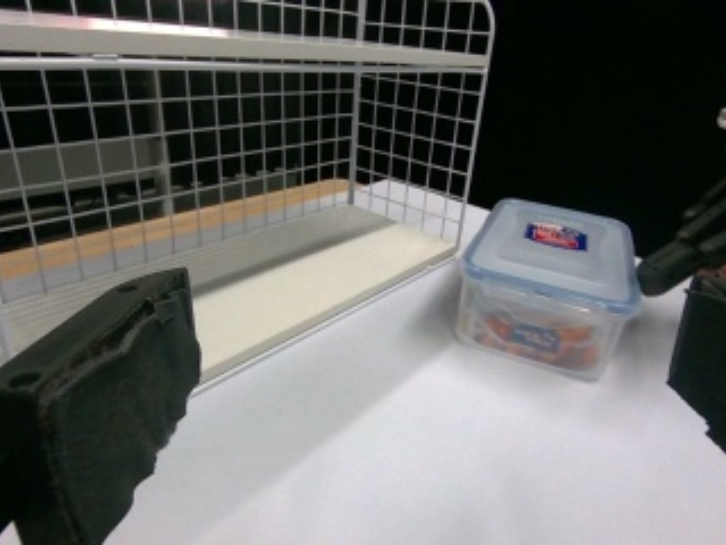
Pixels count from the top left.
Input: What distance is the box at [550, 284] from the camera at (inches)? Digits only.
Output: 13.3
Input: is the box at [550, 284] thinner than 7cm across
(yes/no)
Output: No
